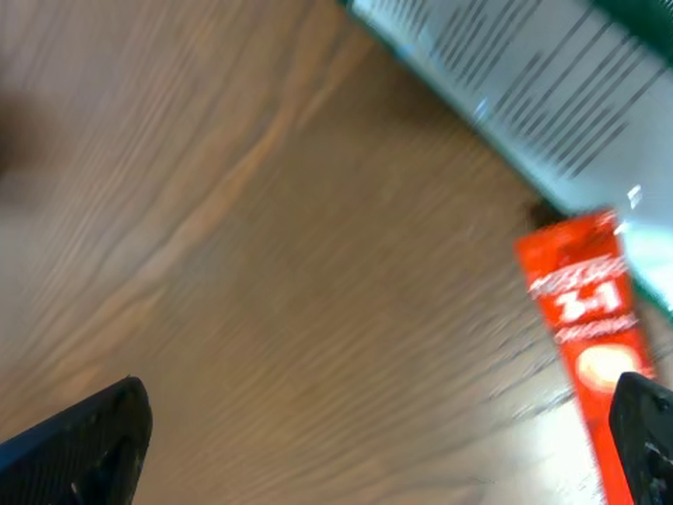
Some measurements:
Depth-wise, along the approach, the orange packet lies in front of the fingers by 7cm.
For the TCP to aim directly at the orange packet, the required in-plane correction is 7cm right and 1cm up.
